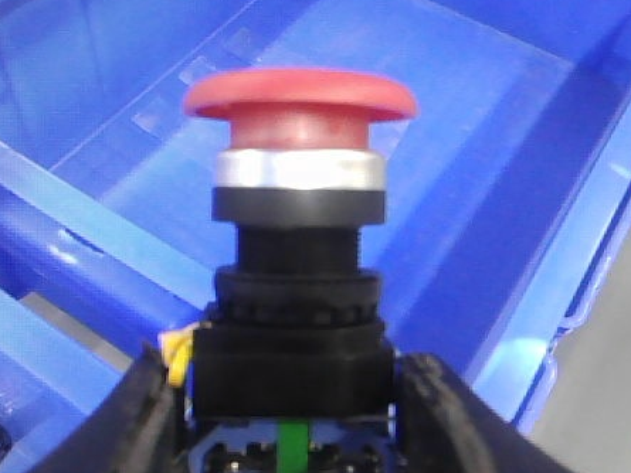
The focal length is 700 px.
gripper aperture needed for the red mushroom-capped push button?
Answer:
~0.5 in
What is the length of the red mushroom-capped push button at its widest or tallest, whichever is longer?
Answer:
~1.4 in
The red mushroom-capped push button is how far from the camera?
Answer:
~4.2 in
What's the z-distance of the smooth-walled blue plastic crate near (31,61) from the camera?
Answer:
~15.5 in
What is the Euclidean distance between the smooth-walled blue plastic crate near (31,61) and the red mushroom-capped push button near (280,109)?
Answer:
~13.0 in
